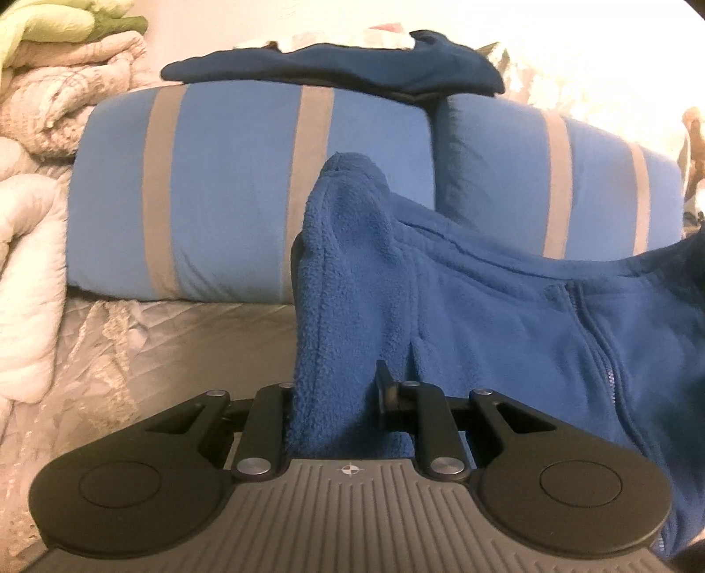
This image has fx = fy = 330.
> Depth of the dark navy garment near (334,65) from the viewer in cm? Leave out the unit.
37.3
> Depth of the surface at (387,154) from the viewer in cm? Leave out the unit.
40.8
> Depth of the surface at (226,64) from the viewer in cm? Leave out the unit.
36.1
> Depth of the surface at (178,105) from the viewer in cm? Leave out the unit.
35.1
